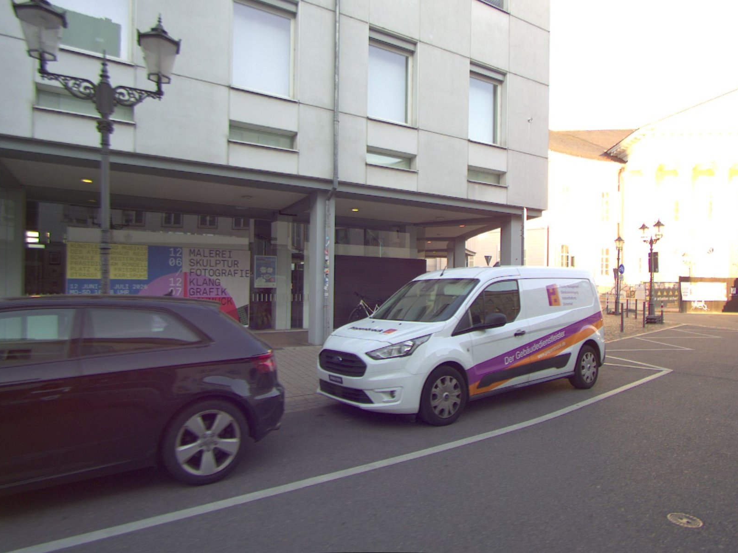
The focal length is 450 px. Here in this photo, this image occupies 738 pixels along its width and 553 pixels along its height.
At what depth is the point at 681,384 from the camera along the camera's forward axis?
6750 millimetres

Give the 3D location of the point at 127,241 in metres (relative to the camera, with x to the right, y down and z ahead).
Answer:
(-5.86, -0.82, 11.14)

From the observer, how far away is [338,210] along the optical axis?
1353 centimetres

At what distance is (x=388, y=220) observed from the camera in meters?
15.5

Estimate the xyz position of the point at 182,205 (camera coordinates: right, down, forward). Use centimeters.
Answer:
(-527, -193, 1297)

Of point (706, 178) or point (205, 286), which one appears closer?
point (205, 286)

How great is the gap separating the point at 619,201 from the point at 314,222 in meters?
42.5

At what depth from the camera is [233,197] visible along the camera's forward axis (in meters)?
11.8

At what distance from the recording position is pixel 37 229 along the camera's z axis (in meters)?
18.0

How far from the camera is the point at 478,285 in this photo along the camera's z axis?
557 cm

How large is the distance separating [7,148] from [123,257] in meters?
3.60

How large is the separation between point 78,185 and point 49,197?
2.23 m

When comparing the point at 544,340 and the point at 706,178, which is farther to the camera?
the point at 706,178

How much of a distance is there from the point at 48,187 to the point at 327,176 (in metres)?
6.57

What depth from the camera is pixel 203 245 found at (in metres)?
12.0

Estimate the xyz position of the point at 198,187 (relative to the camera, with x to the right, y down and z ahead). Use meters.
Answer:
(-3.98, -2.00, 10.71)

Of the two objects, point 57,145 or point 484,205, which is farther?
point 484,205

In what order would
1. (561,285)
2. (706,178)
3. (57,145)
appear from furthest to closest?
(706,178)
(57,145)
(561,285)

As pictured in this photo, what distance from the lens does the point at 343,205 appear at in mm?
12820

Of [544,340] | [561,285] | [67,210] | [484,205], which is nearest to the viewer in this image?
[544,340]

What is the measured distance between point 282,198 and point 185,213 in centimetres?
443

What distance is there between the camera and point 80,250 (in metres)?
10.7

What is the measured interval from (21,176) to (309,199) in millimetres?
6029
